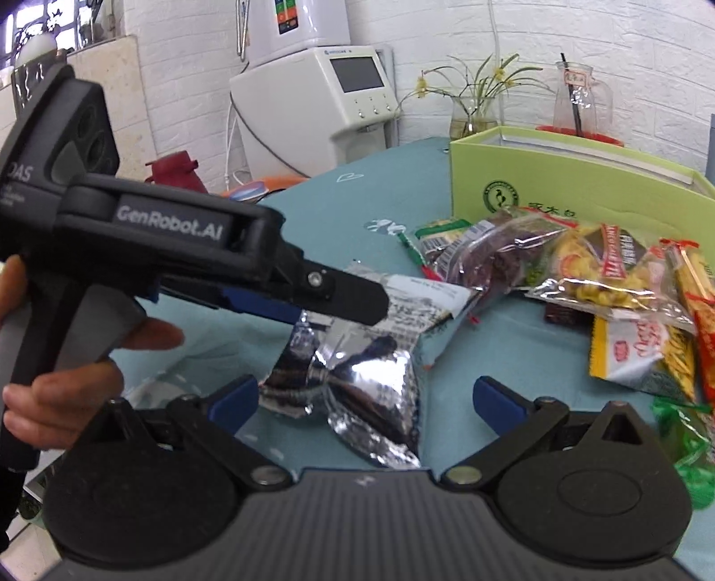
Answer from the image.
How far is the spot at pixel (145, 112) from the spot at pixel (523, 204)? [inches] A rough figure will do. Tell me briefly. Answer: I get 40 inches.
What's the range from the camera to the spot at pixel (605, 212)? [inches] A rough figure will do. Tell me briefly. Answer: Somewhere near 9 inches.
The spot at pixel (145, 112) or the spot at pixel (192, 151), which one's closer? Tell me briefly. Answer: Going with the spot at pixel (145, 112).
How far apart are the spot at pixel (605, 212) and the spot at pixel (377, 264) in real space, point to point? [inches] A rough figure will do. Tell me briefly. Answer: Looks like 8 inches.
